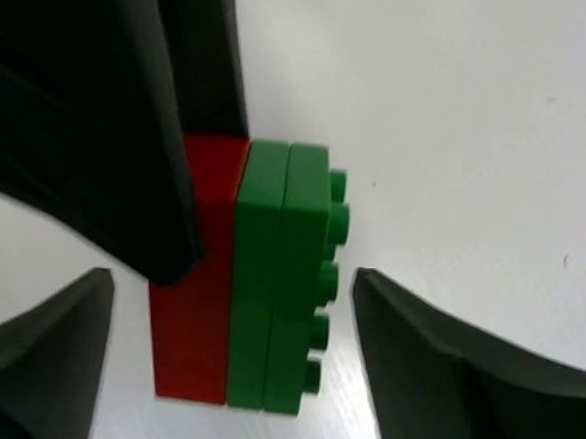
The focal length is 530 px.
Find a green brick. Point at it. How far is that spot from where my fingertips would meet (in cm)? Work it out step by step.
Where the fingertips would meet: pixel (232, 281), depth ≈ 14.9 cm
Green brick: pixel (260, 191), depth ≈ 11.0 cm
Forward = object depth − fingertip depth = 11.0 − 14.9 = -3.9 cm
Right of the fingertips ≈ 0.7 cm
Down from the fingertips ≈ -2.4 cm
Total distance = √(forward² + right² + down²) = √((-3.9)² + 0.7² + (-2.4)²) = 4.6 cm
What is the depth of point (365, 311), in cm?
13.9
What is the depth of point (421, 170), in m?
0.319
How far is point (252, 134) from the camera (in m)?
0.332
